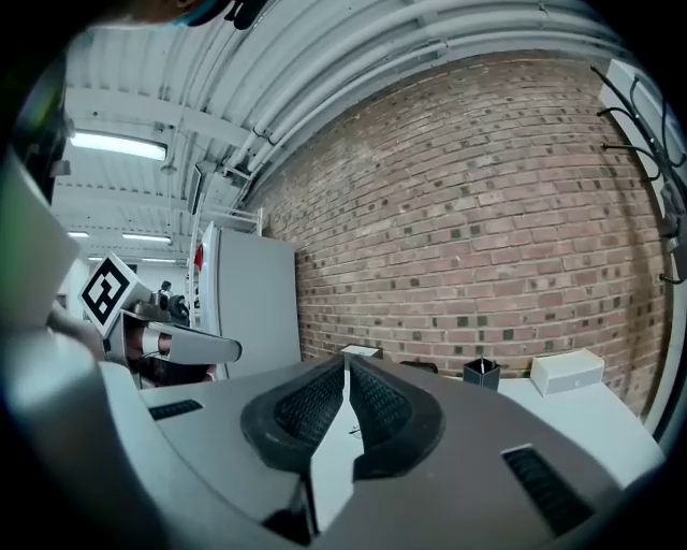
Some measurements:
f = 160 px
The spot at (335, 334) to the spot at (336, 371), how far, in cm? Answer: Best guess: 89.1 centimetres.
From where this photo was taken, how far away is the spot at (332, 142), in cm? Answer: Its depth is about 102.1 centimetres.
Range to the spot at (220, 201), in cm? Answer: Depth: 186.8 centimetres.
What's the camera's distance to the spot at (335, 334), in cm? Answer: Roughly 93.7 centimetres.
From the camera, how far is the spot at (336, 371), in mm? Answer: Its depth is about 98 millimetres.
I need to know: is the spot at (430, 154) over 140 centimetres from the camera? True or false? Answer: false
